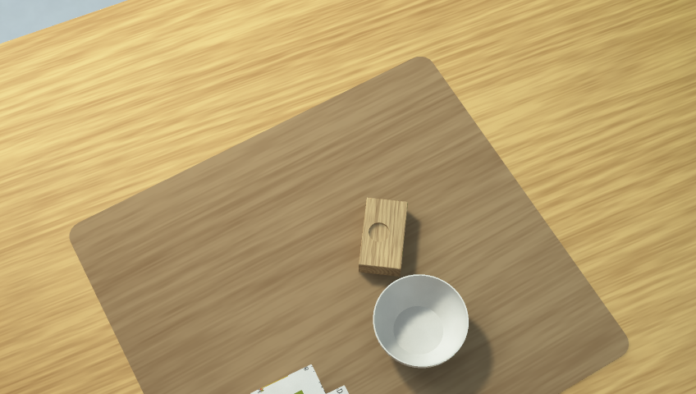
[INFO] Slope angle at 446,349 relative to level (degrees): 49
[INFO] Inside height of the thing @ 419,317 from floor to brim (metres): 0.03
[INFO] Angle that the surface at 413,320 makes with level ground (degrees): 0
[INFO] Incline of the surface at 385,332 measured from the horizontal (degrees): 48
